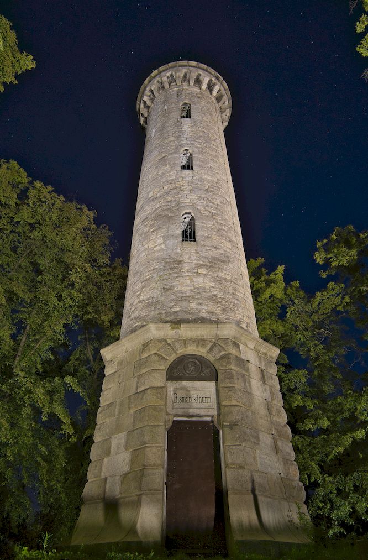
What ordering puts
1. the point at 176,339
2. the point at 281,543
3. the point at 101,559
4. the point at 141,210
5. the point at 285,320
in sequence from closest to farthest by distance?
the point at 101,559 < the point at 281,543 < the point at 176,339 < the point at 141,210 < the point at 285,320

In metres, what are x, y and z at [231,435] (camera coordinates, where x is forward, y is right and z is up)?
(8.10, 0.95, -3.08)

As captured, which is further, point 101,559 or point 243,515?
point 243,515

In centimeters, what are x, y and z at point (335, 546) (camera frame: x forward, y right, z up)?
(855, 318, -558)

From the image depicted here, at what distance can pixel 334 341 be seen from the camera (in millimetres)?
16500

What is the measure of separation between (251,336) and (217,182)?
624cm

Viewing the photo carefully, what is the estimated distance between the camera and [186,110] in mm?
17547

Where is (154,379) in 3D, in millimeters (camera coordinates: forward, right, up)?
(8789, -636, -2140)

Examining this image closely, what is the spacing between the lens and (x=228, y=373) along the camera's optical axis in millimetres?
8938

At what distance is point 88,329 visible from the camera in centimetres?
1875

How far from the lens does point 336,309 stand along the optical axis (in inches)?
631

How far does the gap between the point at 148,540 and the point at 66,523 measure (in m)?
8.37

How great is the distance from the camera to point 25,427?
12.0 m

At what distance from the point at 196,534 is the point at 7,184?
12530mm

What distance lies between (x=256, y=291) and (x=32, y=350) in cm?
1008

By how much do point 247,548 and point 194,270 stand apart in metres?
6.38

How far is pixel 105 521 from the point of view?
7676 mm

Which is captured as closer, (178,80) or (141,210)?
(141,210)

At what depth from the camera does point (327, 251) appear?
15227 mm

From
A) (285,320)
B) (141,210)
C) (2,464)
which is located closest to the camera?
(2,464)

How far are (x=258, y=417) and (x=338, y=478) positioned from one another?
5.42m

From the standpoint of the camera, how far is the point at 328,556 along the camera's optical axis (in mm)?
6402
